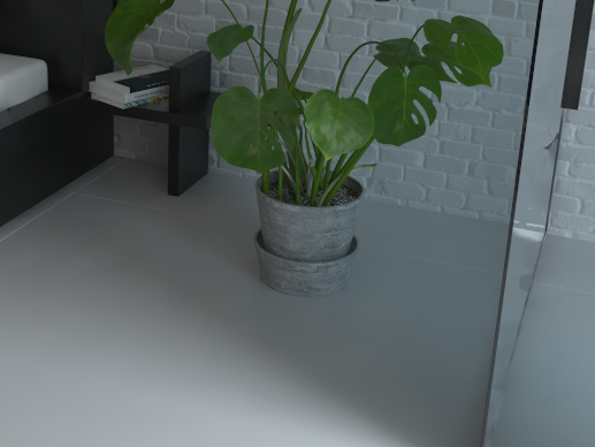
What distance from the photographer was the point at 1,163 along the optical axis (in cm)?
301

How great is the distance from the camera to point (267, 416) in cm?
232

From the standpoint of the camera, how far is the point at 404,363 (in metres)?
2.55

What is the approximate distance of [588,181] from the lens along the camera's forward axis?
1.82 meters

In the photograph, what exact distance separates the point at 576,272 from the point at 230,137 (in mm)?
930

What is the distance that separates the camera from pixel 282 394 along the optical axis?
240 centimetres

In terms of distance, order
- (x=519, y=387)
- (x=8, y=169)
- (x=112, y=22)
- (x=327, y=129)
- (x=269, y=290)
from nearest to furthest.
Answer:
(x=519, y=387), (x=327, y=129), (x=112, y=22), (x=269, y=290), (x=8, y=169)

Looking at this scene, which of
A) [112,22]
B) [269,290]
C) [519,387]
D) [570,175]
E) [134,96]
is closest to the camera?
[570,175]

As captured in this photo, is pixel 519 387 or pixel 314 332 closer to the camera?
pixel 519 387

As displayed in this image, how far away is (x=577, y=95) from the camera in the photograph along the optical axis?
1753 mm

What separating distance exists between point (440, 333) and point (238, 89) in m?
0.84

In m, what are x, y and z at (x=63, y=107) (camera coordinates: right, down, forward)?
(-0.76, -0.37, 3.29)

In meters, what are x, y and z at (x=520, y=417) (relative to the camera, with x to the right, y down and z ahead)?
(0.44, 0.38, 2.04)

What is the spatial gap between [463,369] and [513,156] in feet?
3.27

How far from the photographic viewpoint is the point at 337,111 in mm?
2184

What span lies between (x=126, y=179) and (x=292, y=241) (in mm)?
1014

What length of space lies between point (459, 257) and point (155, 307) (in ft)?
3.16

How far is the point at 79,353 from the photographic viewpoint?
2.52m

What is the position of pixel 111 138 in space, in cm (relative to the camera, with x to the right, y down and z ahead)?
(-67, -30, 364)

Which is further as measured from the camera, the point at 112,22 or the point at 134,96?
the point at 134,96

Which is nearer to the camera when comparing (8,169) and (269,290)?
(269,290)

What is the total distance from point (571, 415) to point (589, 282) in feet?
0.94

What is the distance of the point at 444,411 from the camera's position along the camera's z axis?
7.77ft
